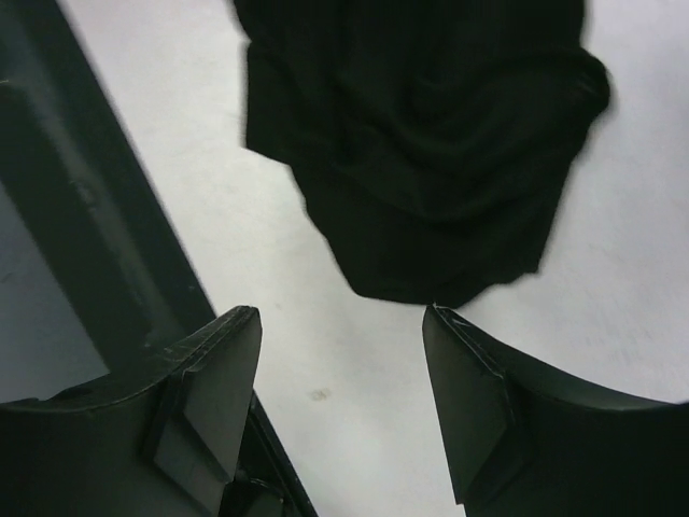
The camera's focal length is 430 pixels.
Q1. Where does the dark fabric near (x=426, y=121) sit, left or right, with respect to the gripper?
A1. right

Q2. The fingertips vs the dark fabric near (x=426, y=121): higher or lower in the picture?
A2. lower

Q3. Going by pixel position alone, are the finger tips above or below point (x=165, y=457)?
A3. above

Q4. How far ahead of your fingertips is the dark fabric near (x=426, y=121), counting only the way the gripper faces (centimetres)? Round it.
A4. 13cm

